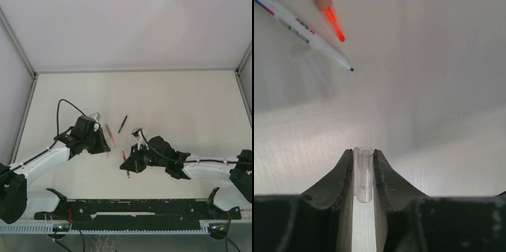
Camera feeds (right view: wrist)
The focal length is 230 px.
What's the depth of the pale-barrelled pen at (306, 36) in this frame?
Roughly 0.157 m
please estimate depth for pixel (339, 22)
Roughly 0.173 m
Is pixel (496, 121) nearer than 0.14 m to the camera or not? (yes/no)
No
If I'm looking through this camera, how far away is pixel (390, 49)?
Roughly 0.202 m
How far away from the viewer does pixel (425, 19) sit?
Roughly 0.210 m
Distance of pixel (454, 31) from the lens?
Roughly 0.232 m
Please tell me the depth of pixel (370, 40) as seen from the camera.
Roughly 0.190 m
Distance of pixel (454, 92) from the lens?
Roughly 0.260 m
